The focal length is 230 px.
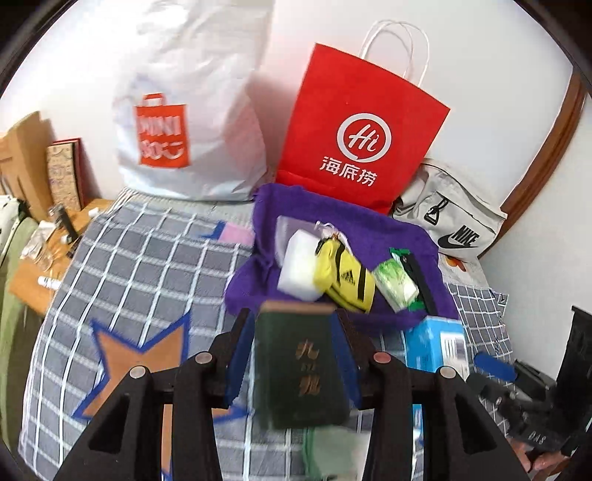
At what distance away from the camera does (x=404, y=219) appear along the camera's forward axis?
441mm

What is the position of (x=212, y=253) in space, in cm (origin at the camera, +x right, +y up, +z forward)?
(-10.6, 0.5, 29.0)

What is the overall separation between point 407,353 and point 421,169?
0.340 metres

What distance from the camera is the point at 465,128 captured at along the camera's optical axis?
13.61 inches

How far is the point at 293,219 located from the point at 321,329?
0.193 m

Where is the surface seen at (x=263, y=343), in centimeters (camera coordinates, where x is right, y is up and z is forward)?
(-2.5, -7.5, 18.7)

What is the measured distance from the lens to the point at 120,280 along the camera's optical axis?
0.224m

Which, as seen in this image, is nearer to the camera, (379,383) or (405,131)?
(379,383)

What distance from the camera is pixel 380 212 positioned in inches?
16.15

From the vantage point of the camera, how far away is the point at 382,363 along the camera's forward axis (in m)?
0.074

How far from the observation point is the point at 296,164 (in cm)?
35.3

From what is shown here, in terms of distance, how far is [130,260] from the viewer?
243 millimetres

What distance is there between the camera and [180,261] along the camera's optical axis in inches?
10.56

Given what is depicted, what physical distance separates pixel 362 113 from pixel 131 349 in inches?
16.46

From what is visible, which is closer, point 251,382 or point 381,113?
point 251,382

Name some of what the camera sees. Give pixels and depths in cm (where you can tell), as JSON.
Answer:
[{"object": "white foam block", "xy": [302, 265], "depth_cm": 27.0}, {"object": "dark green booklet", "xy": [302, 366], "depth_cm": 17.8}, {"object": "black watch strap", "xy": [420, 281]}, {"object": "checked bedspread", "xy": [140, 266], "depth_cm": 24.5}, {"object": "green tissue packet", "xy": [396, 283], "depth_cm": 31.1}, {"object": "yellow pouch", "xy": [346, 276], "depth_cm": 28.4}]

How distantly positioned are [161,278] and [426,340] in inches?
13.58

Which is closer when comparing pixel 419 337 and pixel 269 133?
pixel 419 337
